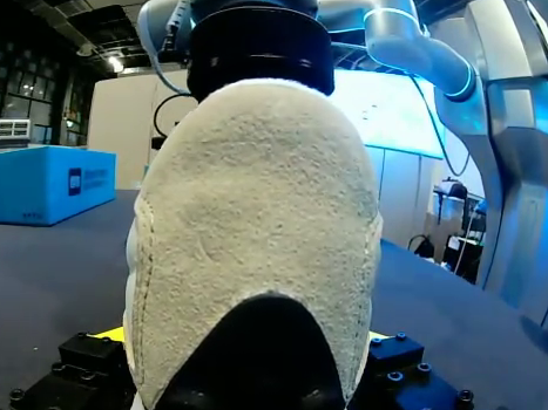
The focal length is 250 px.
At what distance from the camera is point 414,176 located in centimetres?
233.5

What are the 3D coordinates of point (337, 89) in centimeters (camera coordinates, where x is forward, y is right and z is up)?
(190.4, 55.6, 98.2)

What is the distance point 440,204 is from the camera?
245.6cm

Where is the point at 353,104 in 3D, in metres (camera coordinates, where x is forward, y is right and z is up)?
(1.856, 0.669, 0.828)

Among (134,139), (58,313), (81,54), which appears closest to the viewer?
(58,313)

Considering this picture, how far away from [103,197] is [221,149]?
25.66 inches

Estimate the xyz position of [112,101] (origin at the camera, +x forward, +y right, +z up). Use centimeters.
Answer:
(209.7, -168.8, 118.5)

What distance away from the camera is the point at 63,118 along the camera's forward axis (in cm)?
401.8

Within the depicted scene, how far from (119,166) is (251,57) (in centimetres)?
268.6

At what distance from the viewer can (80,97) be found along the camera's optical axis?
13.959 feet

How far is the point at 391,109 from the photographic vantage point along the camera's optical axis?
1715mm

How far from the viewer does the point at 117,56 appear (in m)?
4.281

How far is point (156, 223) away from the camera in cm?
5.3

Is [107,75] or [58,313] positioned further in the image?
[107,75]

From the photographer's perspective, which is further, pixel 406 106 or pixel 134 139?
pixel 134 139

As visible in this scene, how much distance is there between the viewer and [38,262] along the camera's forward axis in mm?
171

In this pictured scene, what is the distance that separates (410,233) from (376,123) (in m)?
1.391

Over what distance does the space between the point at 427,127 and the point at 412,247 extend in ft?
4.615

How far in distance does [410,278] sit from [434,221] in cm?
280.4

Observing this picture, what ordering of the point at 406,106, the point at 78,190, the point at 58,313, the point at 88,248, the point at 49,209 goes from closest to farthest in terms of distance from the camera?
the point at 58,313, the point at 88,248, the point at 49,209, the point at 78,190, the point at 406,106

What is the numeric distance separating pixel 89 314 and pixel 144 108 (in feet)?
8.495

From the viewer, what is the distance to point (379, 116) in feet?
5.789

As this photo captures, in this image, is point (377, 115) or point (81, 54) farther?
point (81, 54)
